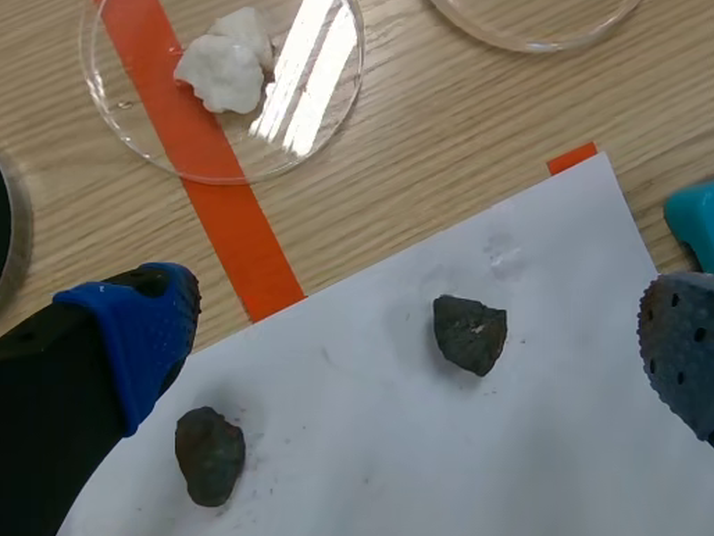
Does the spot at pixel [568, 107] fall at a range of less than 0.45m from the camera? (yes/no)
yes
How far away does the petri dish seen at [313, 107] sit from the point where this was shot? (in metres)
Its depth is about 0.187m.
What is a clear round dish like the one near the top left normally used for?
It is normally used for holding small samples, often in a laboratory.
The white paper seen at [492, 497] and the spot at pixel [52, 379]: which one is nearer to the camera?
The spot at pixel [52, 379], by the look of it.
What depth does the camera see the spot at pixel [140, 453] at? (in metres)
Close to 0.174m.
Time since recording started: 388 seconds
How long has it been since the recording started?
It has been 388 seconds since the recording started.
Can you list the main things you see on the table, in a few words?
Dark rocks, white lumps, clear dishes, paper, orange tape
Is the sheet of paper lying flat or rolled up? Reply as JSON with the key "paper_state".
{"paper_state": "flat"}
